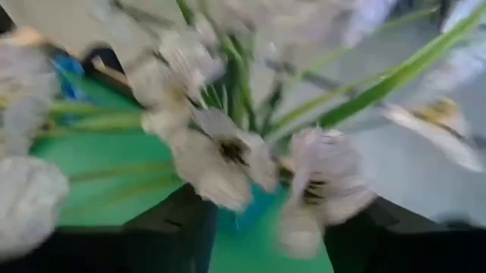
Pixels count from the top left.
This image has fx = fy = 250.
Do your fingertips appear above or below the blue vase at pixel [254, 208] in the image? Above.
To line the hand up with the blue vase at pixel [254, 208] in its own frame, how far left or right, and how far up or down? Right 0.5 cm, down 14.7 cm.
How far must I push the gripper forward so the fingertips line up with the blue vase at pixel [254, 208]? 17.0 cm.
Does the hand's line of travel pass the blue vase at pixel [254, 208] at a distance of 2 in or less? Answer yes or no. No.
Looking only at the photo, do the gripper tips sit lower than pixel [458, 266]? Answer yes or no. No.
